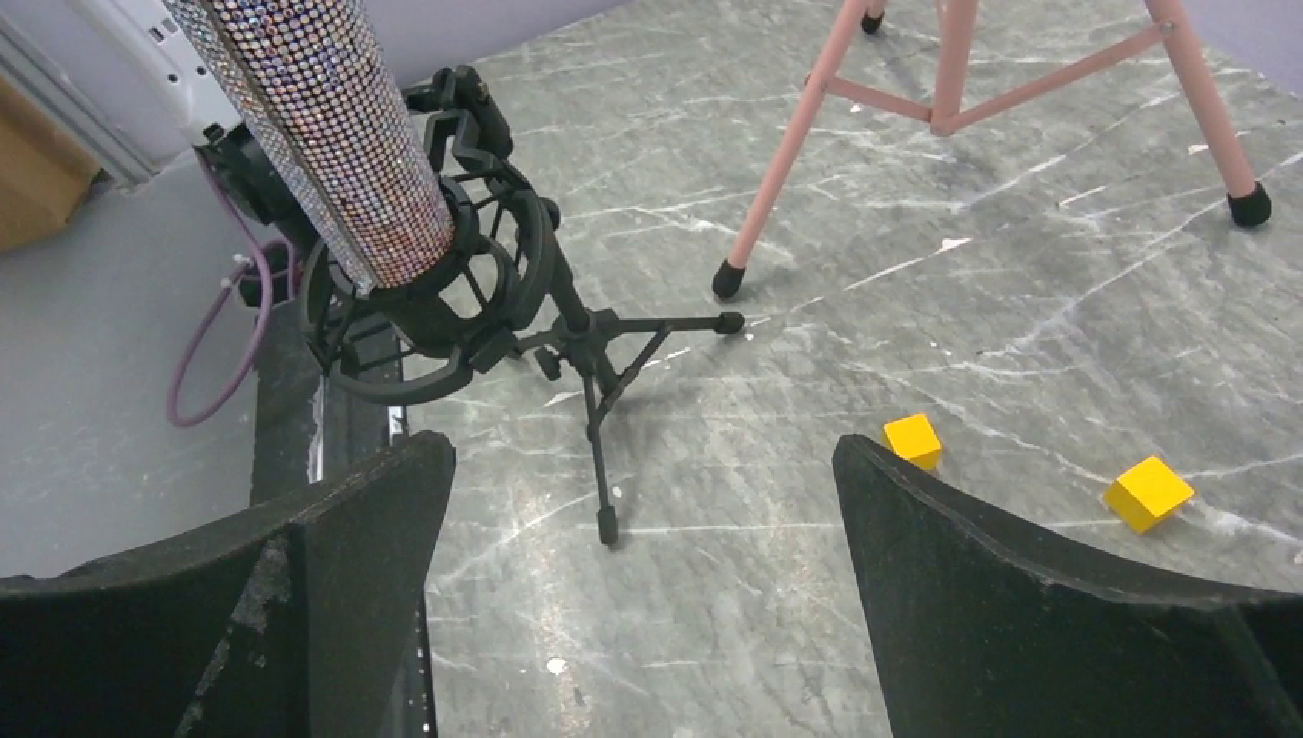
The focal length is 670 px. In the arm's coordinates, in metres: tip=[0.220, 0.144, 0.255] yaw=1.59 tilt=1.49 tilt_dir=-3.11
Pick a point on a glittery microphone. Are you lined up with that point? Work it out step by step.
Glittery microphone: pixel (291, 53)
Going straight down, the gripper lands at: (748, 670)
Offset right in the image ≈ -0.063 m
Offset up in the image ≈ 0.068 m
Image right, in the arm's axes = (cos(yaw), sin(yaw)) = (cos(1.59), sin(1.59)) = (-0.019, 1.000)
Image up, in the arm's axes = (-sin(yaw), cos(yaw)) = (-1.000, -0.019)
Move = offset right × image right + offset up × image up = -0.063 × (-0.019, 1.000) + 0.068 × (-1.000, -0.019) = (-0.067, -0.064) m
New position = tip + move = (0.220, 0.144) + (-0.067, -0.064) = (0.153, 0.080) m
Distance to move = √((-0.067)² + (-0.064)²) = 0.093 m
Lined up (within 0.02 m)? 0.093 ≥ 0.02, so no
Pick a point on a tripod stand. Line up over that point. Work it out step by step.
Tripod stand: pixel (472, 342)
Going straight down, the gripper lands at: (748, 670)
Offset right in the image ≈ -0.066 m
Offset up in the image ≈ 0.064 m
Image right, in the arm's axes = (cos(yaw), sin(yaw)) = (cos(1.59), sin(1.59)) = (-0.019, 1.000)
Image up, in the arm's axes = (-sin(yaw), cos(yaw)) = (-1.000, -0.019)
Move = offset right × image right + offset up × image up = -0.066 × (-0.019, 1.000) + 0.064 × (-1.000, -0.019) = (-0.063, -0.067) m
New position = tip + move = (0.220, 0.144) + (-0.063, -0.067) = (0.157, 0.077) m
Distance to move = √((-0.063)² + (-0.067)²) = 0.092 m
Lined up before the move (within 0.02 m)? 0.092 ≥ 0.02, so no
